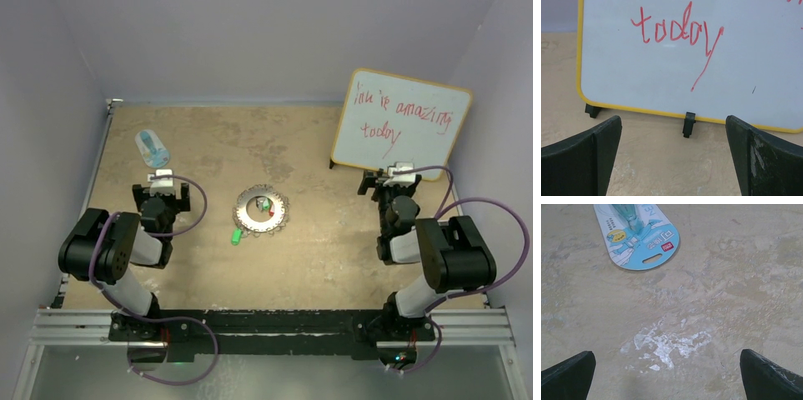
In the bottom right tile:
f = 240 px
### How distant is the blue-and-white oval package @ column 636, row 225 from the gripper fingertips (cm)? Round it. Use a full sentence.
The gap between the jaw tips and the blue-and-white oval package @ column 636, row 225 is about 19 cm.

